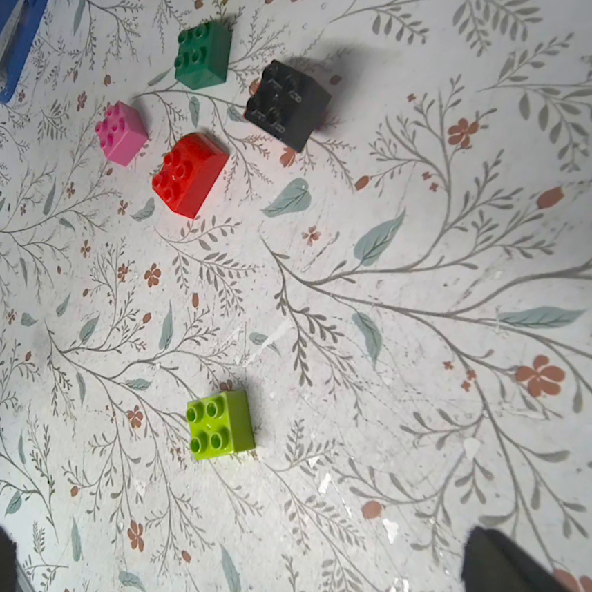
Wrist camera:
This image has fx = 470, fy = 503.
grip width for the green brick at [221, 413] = 37 mm
